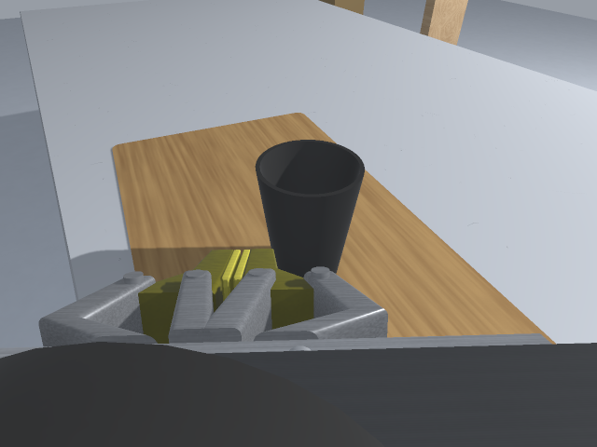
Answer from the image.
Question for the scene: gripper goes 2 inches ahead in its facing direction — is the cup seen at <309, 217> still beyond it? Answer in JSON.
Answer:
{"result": true}
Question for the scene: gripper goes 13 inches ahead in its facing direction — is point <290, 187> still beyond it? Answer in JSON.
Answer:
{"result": false}
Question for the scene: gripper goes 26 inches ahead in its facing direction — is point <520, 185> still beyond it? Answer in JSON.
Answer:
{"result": false}
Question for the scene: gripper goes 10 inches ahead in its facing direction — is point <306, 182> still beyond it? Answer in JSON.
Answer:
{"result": false}
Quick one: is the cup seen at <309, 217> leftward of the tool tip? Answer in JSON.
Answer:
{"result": false}
